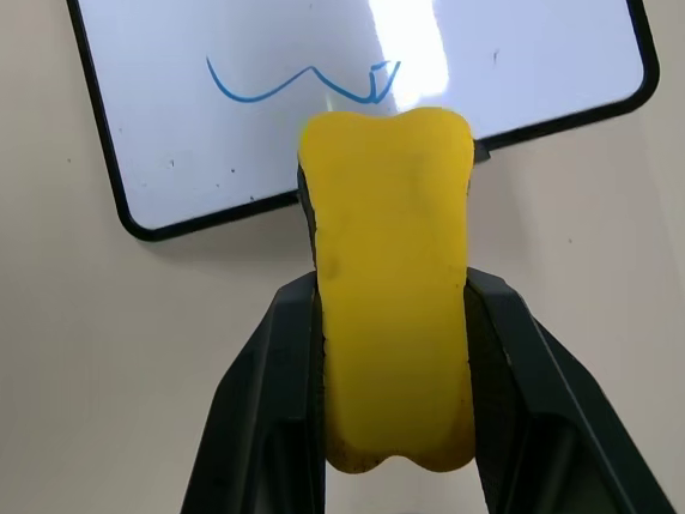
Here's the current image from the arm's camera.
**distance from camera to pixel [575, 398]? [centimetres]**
Depth: 6 cm.

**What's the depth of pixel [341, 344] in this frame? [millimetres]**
Around 79 mm.

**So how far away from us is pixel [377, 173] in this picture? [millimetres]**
About 86 mm from the camera.

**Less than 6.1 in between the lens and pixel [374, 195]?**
yes

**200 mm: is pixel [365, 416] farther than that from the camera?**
no

